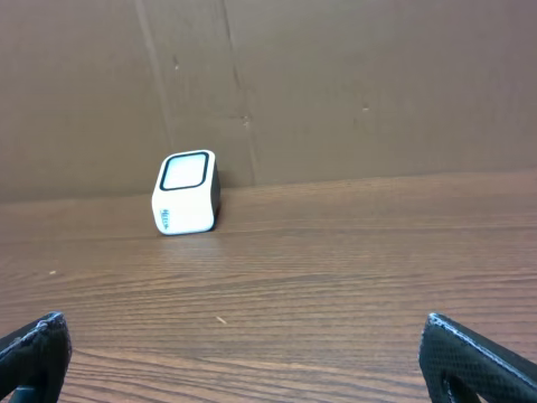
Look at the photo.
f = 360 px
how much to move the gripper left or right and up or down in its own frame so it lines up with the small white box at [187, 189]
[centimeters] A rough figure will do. Left 8 centimeters, then down 14 centimeters.
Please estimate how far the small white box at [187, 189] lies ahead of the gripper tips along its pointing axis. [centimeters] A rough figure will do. Approx. 42 centimeters.
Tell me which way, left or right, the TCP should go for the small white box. Left.
